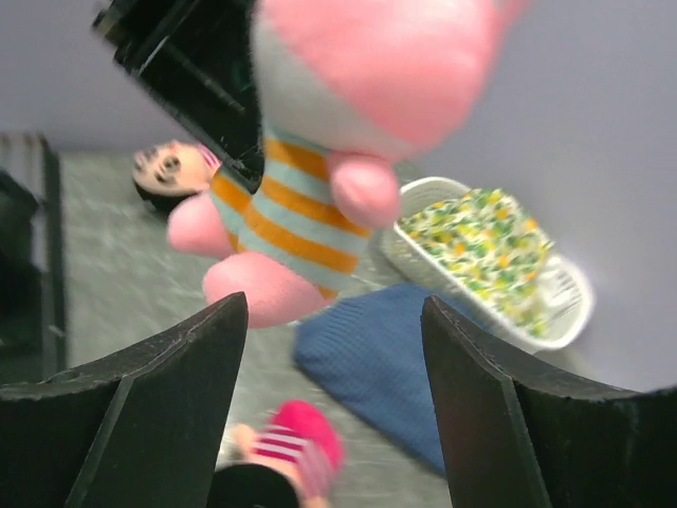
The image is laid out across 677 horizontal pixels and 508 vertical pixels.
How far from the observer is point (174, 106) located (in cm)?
20.3

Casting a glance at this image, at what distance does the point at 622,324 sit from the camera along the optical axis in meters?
0.64

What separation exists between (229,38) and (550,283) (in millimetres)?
663

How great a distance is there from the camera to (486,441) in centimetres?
7.7

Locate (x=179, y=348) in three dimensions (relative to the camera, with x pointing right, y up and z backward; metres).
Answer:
(-0.037, -0.022, -0.093)

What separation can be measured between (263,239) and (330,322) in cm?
39.3

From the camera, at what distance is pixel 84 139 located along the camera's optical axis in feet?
2.29

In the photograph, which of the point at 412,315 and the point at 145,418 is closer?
the point at 145,418

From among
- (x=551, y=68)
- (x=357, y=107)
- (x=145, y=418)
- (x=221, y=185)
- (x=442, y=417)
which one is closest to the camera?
(x=145, y=418)

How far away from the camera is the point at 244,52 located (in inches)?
7.91

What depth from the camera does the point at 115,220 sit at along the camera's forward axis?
60.5cm

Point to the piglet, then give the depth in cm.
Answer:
(306, 211), 17.3 cm

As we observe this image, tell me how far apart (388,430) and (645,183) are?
49.9cm

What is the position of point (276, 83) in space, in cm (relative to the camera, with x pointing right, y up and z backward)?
(-2.6, 6.2, -15.2)

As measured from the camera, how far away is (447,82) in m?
0.14

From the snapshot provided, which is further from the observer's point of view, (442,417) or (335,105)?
(335,105)

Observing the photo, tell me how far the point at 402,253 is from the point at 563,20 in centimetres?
45.0

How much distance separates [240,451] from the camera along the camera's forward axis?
410 mm

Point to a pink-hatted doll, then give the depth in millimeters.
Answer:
[287,455], 388 millimeters
